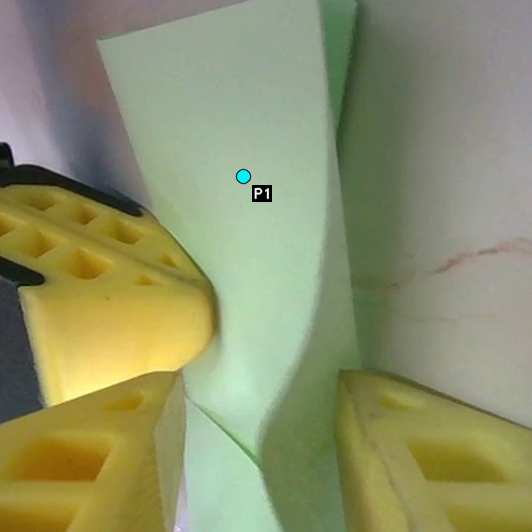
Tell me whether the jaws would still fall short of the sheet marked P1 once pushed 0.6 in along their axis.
Yes.

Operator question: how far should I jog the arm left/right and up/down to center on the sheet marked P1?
Getting the TCP in line with the sheet marked P1 takes 0.1 in left and 1.1 in up.

